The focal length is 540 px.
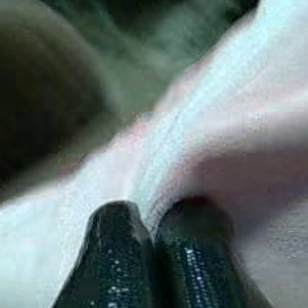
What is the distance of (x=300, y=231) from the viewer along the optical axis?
3.60 inches

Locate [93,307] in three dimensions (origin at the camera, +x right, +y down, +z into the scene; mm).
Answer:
(-7, 19, 64)

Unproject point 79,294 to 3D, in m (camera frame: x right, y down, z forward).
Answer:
(-0.010, 0.018, 0.068)

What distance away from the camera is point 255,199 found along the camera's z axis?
0.293 ft

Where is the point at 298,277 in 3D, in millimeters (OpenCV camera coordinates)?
(24, 21, 91)

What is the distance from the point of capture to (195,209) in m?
0.082

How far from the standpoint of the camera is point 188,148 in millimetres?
89

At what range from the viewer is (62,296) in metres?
0.070

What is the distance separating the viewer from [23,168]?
0.764m

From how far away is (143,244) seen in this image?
0.077 meters

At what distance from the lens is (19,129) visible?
739 millimetres

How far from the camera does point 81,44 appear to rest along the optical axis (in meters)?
0.766

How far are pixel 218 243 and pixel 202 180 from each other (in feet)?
0.043
